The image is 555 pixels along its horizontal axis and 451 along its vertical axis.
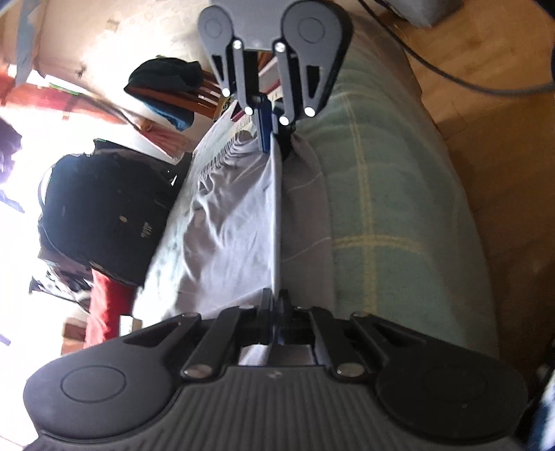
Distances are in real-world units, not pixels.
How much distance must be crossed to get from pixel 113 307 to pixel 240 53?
84.5cm

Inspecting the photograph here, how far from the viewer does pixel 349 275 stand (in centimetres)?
13.9

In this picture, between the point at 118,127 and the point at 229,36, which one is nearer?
the point at 229,36

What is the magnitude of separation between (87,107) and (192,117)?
1073 millimetres

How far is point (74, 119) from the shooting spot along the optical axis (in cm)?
138.0

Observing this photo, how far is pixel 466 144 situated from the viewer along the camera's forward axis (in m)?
0.55

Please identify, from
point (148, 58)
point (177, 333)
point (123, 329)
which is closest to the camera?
point (177, 333)

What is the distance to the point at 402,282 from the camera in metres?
0.13

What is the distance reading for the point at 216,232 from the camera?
0.27 metres

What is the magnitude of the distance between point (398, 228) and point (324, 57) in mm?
108

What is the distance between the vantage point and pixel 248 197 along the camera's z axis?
243mm

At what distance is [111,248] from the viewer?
612 mm

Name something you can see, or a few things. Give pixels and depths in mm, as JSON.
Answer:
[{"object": "grey garment", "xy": [229, 222], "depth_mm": 256}]

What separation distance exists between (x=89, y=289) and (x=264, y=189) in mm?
1948

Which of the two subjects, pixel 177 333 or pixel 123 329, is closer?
pixel 177 333

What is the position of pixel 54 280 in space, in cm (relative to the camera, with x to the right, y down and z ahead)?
(-161.5, 34.3, 136.3)

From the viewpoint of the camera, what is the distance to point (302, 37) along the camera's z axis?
118 millimetres

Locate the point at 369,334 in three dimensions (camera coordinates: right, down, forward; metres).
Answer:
(0.030, 0.032, 0.073)
